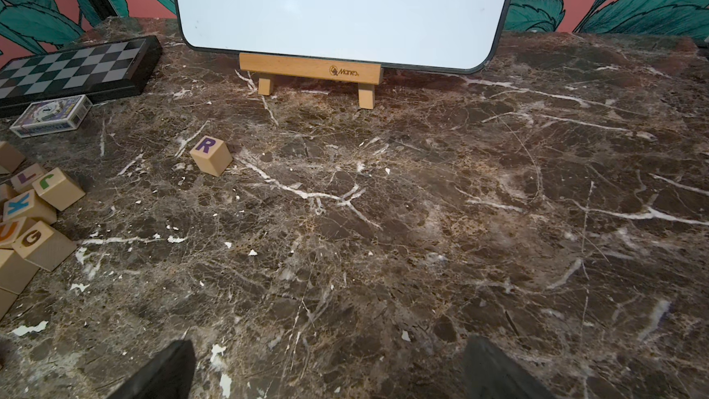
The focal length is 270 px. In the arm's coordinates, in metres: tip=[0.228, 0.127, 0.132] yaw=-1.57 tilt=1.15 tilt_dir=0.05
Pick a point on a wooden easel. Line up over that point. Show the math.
Wooden easel: pixel (365, 73)
Spot straight below the gripper: (344, 396)
Error right in the picture ≈ 0.037 m
Error up in the picture ≈ 0.293 m
Picture right, in the arm's axes = (cos(yaw), sin(yaw)) = (cos(-1.57), sin(-1.57)) = (0.001, -1.000)
Picture up, in the arm's axes = (-sin(yaw), cos(yaw)) = (1.000, 0.001)
Move = error right × picture right + error up × picture up = 0.037 × (0.001, -1.000) + 0.293 × (1.000, 0.001) = (0.293, -0.037) m
Target = tip + move = (0.228, 0.127) + (0.293, -0.037) = (0.521, 0.090) m
Length of the move = √(0.293² + (-0.037)²) = 0.295 m
Lined up before moving (within 0.02 m)? 0.295 ≥ 0.02, so no
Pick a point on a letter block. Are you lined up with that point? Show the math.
Letter block: pixel (210, 153)
Spot straight below the gripper: (344, 396)
Error right in the picture ≈ -0.142 m
Error up in the picture ≈ 0.207 m
Picture right, in the arm's axes = (cos(yaw), sin(yaw)) = (cos(-1.57), sin(-1.57)) = (0.001, -1.000)
Picture up, in the arm's axes = (-sin(yaw), cos(yaw)) = (1.000, 0.001)
Move = error right × picture right + error up × picture up = -0.142 × (0.001, -1.000) + 0.207 × (1.000, 0.001) = (0.207, 0.142) m
Target = tip + move = (0.228, 0.127) + (0.207, 0.142) = (0.435, 0.269) m
Length of the move = √(0.207² + 0.142²) = 0.251 m
Lined up (within 0.02 m)? 0.251 ≥ 0.02, so no
